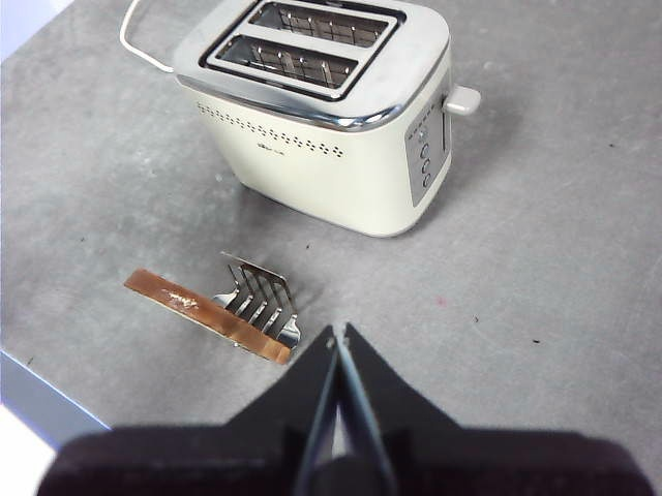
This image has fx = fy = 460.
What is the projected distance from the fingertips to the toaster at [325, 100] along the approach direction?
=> 27.7 centimetres
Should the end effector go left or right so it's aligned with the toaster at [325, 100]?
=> Left
